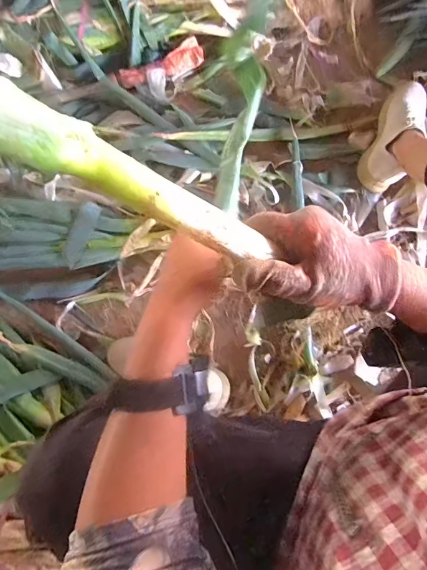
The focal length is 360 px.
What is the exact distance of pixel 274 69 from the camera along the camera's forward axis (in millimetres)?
803

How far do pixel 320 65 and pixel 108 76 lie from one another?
498 millimetres

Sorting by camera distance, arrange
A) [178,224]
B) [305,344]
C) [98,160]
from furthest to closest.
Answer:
[305,344], [178,224], [98,160]

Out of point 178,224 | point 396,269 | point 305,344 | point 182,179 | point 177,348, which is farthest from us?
point 182,179

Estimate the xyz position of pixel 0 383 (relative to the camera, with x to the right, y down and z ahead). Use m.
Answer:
(-0.378, 0.171, 0.690)

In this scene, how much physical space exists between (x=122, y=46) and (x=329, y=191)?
0.570m

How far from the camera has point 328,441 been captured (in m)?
0.384

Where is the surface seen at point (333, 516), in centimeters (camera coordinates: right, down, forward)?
(8.5, 16.1, 26.4)

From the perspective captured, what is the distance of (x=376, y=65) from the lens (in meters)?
0.810

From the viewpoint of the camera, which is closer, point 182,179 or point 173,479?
point 173,479

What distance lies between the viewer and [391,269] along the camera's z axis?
261 millimetres

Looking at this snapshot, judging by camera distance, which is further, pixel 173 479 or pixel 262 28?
pixel 262 28

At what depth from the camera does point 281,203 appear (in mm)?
759

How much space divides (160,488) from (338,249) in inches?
8.32

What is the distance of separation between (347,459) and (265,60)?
844mm

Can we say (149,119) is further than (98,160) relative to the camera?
Yes

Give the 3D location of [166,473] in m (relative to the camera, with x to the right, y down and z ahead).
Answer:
(-0.033, 0.135, 0.278)

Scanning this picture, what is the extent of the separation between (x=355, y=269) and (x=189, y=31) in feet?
2.652

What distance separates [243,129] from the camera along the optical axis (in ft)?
1.309

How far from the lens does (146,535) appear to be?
25.9 centimetres

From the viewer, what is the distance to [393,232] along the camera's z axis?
73.3 cm

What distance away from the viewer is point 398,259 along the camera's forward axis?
0.870 feet

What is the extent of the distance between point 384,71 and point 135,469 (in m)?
0.946
